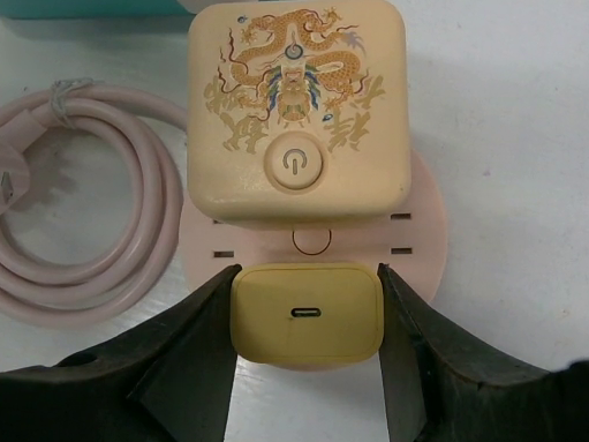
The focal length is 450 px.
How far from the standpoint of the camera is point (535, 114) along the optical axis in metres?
0.18

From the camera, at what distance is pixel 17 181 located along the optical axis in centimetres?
19.5

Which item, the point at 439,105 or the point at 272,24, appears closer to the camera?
the point at 272,24

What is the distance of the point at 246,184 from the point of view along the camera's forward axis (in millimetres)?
103

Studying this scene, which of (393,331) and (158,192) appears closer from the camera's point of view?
(393,331)

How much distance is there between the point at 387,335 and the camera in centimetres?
11.2

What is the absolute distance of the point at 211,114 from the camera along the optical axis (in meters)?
0.10

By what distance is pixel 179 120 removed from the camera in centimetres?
19.5

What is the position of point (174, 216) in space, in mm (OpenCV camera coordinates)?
(-50, -2, 193)

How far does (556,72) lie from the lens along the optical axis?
18.3 centimetres

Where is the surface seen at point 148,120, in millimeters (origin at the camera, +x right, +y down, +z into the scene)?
(-62, -43, 197)

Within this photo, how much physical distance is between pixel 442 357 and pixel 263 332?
0.06 m

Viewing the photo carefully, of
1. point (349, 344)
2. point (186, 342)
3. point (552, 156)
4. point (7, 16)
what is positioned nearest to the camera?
point (186, 342)

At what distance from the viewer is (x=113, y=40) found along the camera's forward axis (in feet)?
0.66

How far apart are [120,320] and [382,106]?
0.15m

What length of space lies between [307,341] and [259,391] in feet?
0.26

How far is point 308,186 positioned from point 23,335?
0.525ft

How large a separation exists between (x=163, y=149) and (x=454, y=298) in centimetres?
13.7

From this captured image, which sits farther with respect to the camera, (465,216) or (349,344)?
(465,216)

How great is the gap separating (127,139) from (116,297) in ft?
0.22

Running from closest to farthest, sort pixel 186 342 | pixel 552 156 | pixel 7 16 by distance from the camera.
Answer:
pixel 186 342 < pixel 552 156 < pixel 7 16

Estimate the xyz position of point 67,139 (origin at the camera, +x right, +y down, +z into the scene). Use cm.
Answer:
(-9.7, -3.5, 20.0)

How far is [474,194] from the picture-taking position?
18.3 cm
